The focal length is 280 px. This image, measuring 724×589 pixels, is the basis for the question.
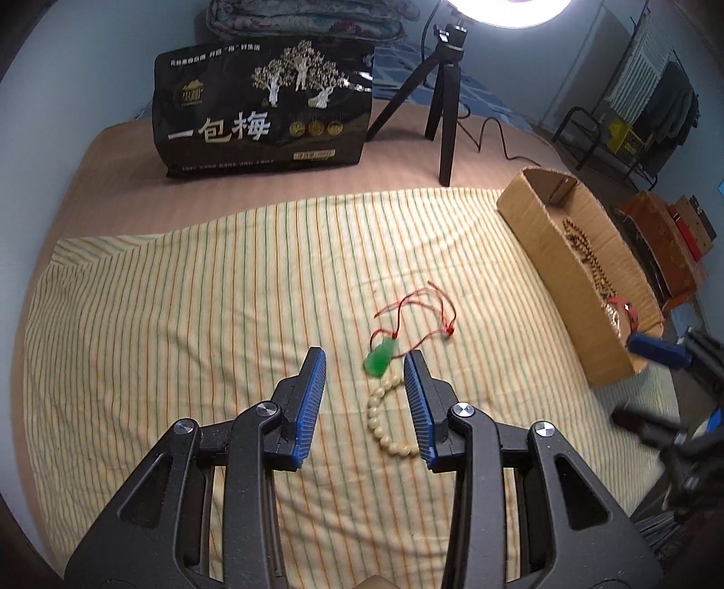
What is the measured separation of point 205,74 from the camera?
0.606 feet

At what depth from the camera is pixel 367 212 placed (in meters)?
0.269

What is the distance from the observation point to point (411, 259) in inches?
9.76

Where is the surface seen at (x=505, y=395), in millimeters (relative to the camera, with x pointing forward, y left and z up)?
(198, -119, -91)

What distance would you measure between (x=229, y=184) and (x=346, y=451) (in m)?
0.276

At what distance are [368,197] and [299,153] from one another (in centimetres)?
9.1

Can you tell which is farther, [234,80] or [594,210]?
[594,210]

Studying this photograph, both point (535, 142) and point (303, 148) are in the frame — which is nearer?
point (303, 148)

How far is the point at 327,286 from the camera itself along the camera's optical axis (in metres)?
0.221

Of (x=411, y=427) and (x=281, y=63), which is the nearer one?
(x=411, y=427)

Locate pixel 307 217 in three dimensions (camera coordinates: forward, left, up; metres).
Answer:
(0.253, 0.052, 0.065)

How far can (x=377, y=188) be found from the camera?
298 mm

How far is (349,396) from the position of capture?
18.2 cm

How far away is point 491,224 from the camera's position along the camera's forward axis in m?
0.297

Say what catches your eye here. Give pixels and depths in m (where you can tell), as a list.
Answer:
- black tripod [441,91]
- red cord [450,330]
- striped yellow cloth [180,317]: 0.183 m
- black snack bag [267,104]: 0.227 m

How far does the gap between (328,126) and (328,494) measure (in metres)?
0.323

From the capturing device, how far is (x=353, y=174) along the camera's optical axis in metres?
0.305

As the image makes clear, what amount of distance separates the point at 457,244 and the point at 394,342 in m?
0.128
